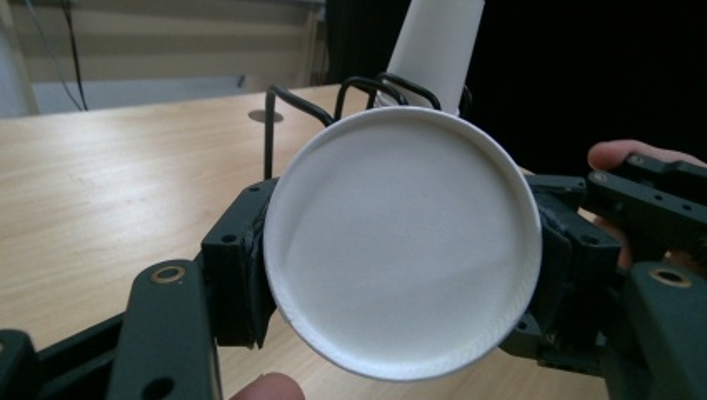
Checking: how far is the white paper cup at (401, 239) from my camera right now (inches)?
3.3 inches
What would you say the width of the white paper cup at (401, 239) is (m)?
0.060 metres
